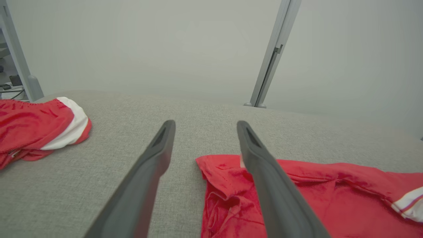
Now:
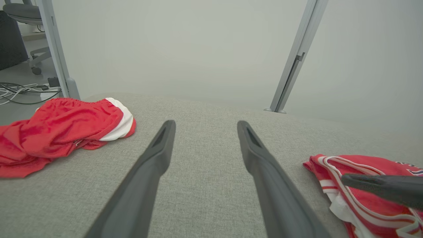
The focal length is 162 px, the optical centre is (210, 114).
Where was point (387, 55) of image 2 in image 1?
[362, 46]
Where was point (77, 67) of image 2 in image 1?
[37, 63]
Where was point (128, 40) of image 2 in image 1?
[93, 31]
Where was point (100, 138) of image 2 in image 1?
[42, 147]
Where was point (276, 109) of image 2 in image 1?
[256, 104]
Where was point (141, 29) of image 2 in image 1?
[107, 19]
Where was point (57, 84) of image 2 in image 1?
[20, 83]
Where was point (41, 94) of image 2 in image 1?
[2, 94]
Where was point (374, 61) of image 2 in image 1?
[350, 53]
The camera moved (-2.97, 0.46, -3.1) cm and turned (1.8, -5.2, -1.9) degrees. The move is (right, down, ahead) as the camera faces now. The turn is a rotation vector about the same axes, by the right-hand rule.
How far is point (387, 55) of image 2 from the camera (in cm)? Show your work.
Match in image 1: (362, 46)
Lens distortion: too large to triangulate
Depth: about 59.0 cm
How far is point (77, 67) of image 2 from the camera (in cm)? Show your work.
Match in image 1: (37, 63)
Lens distortion: too large to triangulate
Depth: about 73.3 cm
